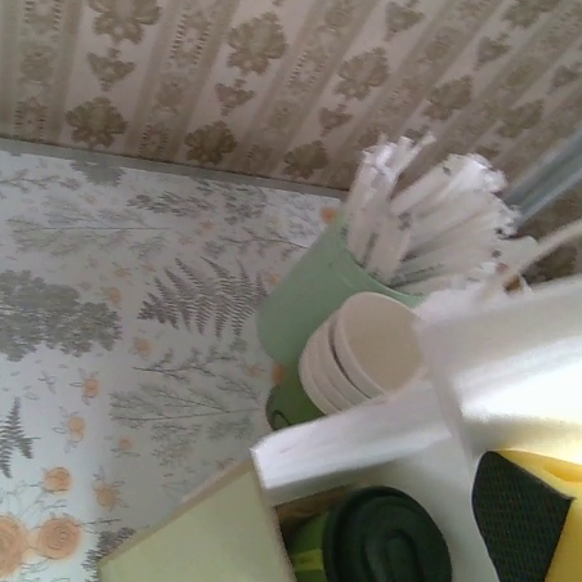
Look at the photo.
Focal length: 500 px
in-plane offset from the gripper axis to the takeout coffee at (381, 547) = right by 9.6 centimeters and down by 19.9 centimeters
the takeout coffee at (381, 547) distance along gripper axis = 13.5 centimeters
